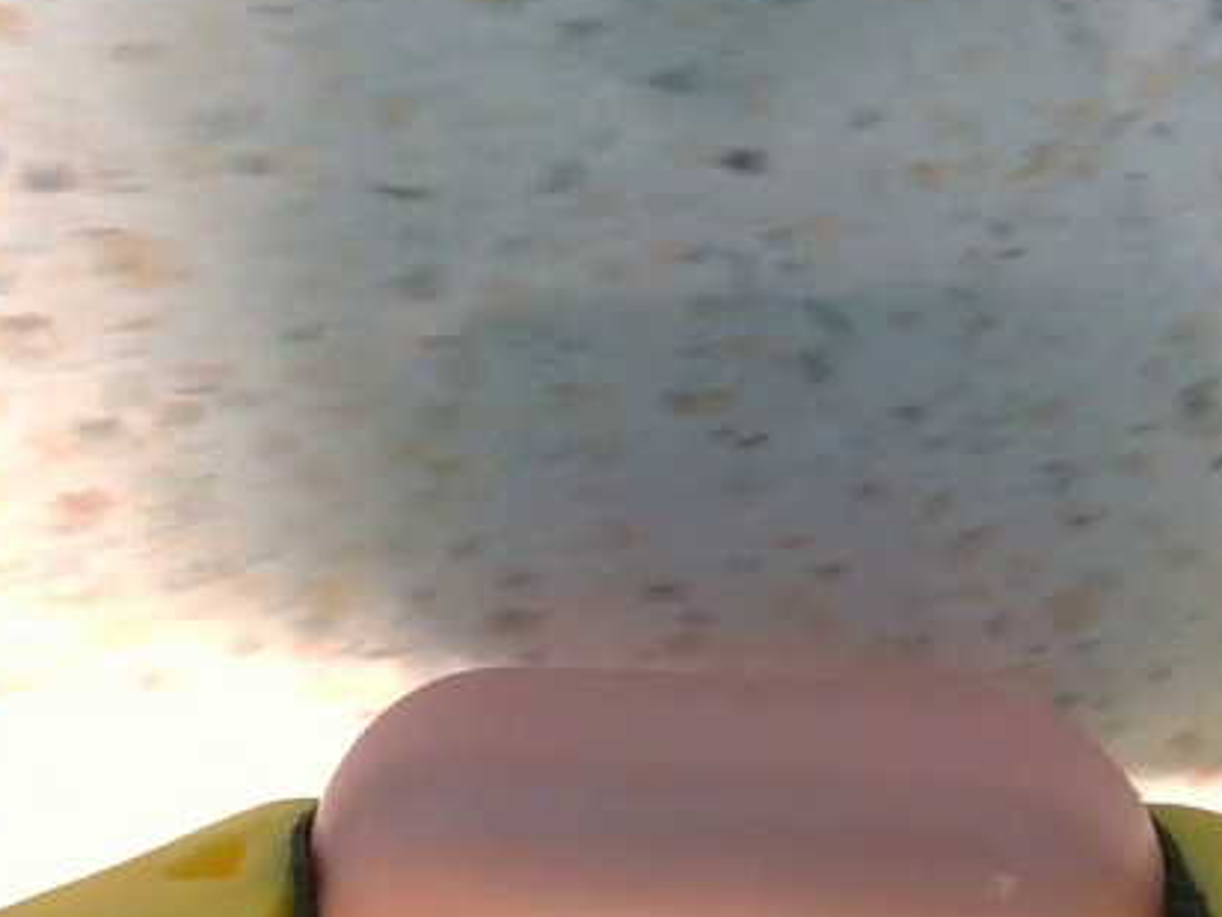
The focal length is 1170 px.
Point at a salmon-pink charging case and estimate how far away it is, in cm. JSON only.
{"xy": [665, 906], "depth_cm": 7.3}
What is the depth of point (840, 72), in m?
0.082
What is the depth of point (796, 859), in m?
0.072
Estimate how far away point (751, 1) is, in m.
0.081
